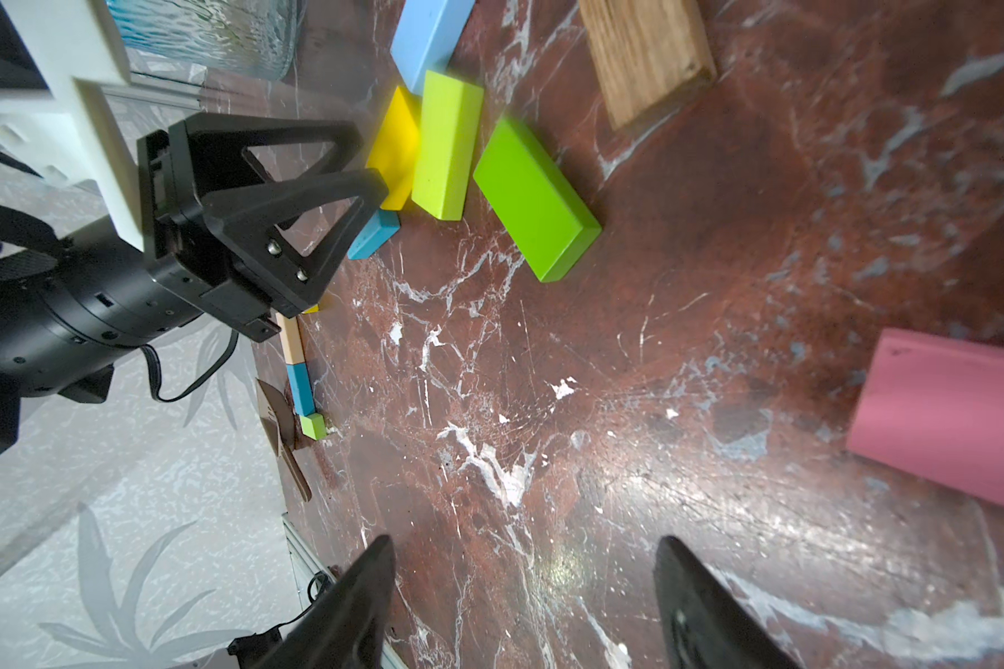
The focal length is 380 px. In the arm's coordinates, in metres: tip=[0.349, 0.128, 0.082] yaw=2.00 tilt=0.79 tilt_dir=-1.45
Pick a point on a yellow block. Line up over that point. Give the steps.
Yellow block: pixel (396, 147)
Spot straight below the gripper: (660, 438)
Gap right in the image ≈ -0.160 m
Gap up in the image ≈ 0.116 m
Image right, in the arm's axes = (cos(yaw), sin(yaw)) = (cos(2.00), sin(2.00)) = (-0.416, 0.909)
Image up, in the arm's axes = (-sin(yaw), cos(yaw)) = (-0.909, -0.416)
Move = gap right × image right + gap up × image up = -0.160 × (-0.416, 0.909) + 0.116 × (-0.909, -0.416) = (-0.039, -0.194) m
Target = tip + move = (0.349, 0.128) + (-0.039, -0.194) = (0.310, -0.066) m
Length of the move = √((-0.039)² + (-0.194)²) = 0.198 m
Already lined up (within 0.02 m)? 0.198 ≥ 0.02, so no
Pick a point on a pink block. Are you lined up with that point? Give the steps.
Pink block: pixel (965, 410)
Spot straight below the gripper: (660, 438)
Gap right in the image ≈ 0.071 m
Gap up in the image ≈ 0.038 m
Image right, in the arm's axes = (cos(yaw), sin(yaw)) = (cos(2.00), sin(2.00)) = (-0.416, 0.909)
Image up, in the arm's axes = (-sin(yaw), cos(yaw)) = (-0.909, -0.416)
Move = gap right × image right + gap up × image up = 0.071 × (-0.416, 0.909) + 0.038 × (-0.909, -0.416) = (-0.064, 0.049) m
Target = tip + move = (0.349, 0.128) + (-0.064, 0.049) = (0.285, 0.177) m
Length of the move = √((-0.064)² + 0.049²) = 0.081 m
Lined up (within 0.02 m)? 0.081 ≥ 0.02, so no
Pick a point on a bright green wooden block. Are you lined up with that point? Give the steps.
Bright green wooden block: pixel (544, 214)
Spot straight below the gripper: (660, 438)
Gap right in the image ≈ -0.050 m
Gap up in the image ≈ 0.079 m
Image right, in the arm's axes = (cos(yaw), sin(yaw)) = (cos(2.00), sin(2.00)) = (-0.416, 0.909)
Image up, in the arm's axes = (-sin(yaw), cos(yaw)) = (-0.909, -0.416)
Move = gap right × image right + gap up × image up = -0.050 × (-0.416, 0.909) + 0.079 × (-0.909, -0.416) = (-0.051, -0.078) m
Target = tip + move = (0.349, 0.128) + (-0.051, -0.078) = (0.298, 0.050) m
Length of the move = √((-0.051)² + (-0.078)²) = 0.093 m
Lined up (within 0.02 m)? 0.093 ≥ 0.02, so no
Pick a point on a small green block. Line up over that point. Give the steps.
Small green block: pixel (314, 430)
Spot straight below the gripper: (660, 438)
Gap right in the image ≈ -0.401 m
Gap up in the image ≈ -0.138 m (measured parallel to the ground, though from here the point appears above the landing spot)
Image right, in the arm's axes = (cos(yaw), sin(yaw)) = (cos(2.00), sin(2.00)) = (-0.416, 0.909)
Image up, in the arm's axes = (-sin(yaw), cos(yaw)) = (-0.909, -0.416)
Move = gap right × image right + gap up × image up = -0.401 × (-0.416, 0.909) + (-0.138) × (-0.909, -0.416) = (0.292, -0.307) m
Target = tip + move = (0.349, 0.128) + (0.292, -0.307) = (0.641, -0.179) m
Length of the move = √(0.292² + (-0.307)²) = 0.424 m
Already lined up (within 0.02 m)? 0.424 ≥ 0.02, so no
